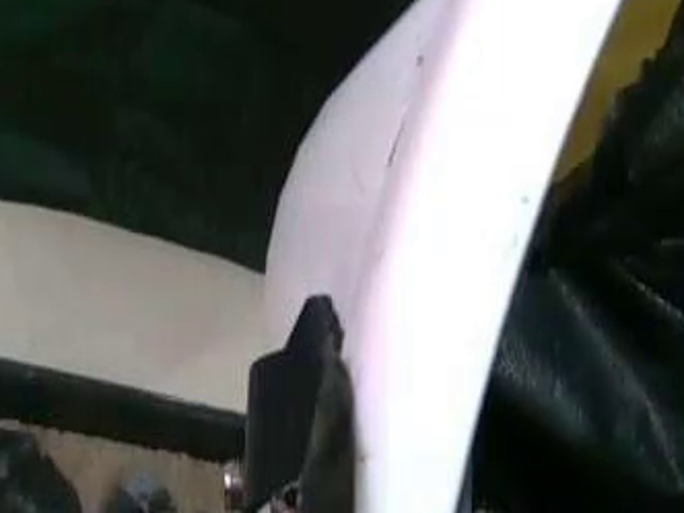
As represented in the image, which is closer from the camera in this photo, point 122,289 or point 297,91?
point 297,91

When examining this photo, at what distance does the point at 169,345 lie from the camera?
1.648 feet

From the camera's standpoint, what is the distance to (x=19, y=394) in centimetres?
49.7

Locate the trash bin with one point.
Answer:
(448, 188)

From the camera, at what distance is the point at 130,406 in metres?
0.539

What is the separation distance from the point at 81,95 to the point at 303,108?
0.116 m

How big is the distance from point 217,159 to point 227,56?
4.7 cm

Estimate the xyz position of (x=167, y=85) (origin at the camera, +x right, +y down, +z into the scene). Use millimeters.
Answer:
(-89, -65, 338)

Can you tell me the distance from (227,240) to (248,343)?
126 mm

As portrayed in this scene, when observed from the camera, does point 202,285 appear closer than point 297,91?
No

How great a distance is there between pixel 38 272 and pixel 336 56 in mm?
233

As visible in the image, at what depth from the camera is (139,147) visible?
35.1 centimetres

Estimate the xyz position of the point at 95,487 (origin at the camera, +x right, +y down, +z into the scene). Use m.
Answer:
(-0.202, 0.142, 0.522)

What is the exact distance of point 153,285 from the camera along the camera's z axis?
46.2 cm

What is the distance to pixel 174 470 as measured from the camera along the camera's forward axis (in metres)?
0.572

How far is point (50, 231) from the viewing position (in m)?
0.416

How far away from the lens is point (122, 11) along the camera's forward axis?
311 millimetres
